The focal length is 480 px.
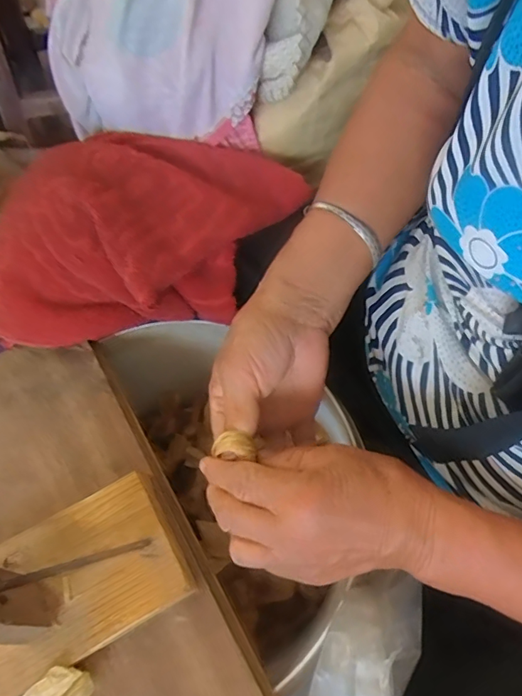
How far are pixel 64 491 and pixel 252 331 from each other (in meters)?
0.187

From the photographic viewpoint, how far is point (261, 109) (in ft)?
1.329

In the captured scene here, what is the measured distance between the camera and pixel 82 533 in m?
0.324

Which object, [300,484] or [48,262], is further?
[48,262]

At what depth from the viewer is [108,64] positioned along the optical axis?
39.5 cm

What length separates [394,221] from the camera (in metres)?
0.337

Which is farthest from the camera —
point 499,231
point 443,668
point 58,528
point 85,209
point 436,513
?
point 85,209

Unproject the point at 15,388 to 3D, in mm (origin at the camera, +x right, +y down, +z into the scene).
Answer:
(-193, 33, 398)

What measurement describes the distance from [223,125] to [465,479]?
330mm

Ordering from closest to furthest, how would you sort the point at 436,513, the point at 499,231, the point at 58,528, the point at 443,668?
the point at 499,231 → the point at 436,513 → the point at 443,668 → the point at 58,528

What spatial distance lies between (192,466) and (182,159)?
11.09 inches

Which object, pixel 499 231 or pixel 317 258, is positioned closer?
pixel 499 231

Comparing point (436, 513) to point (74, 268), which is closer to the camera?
point (436, 513)

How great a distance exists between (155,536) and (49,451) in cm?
11.7

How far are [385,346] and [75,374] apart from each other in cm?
24.4

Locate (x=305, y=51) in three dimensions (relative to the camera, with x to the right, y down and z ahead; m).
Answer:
(0.033, -0.214, 0.356)

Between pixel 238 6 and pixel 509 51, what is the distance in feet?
0.821

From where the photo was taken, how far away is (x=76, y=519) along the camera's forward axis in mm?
328

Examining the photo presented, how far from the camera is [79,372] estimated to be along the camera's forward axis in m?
0.398

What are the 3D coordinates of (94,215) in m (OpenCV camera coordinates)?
(-0.122, -0.097, 0.372)

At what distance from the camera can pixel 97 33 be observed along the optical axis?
1.341 feet

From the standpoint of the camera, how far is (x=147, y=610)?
300mm

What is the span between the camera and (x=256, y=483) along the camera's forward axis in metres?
0.281
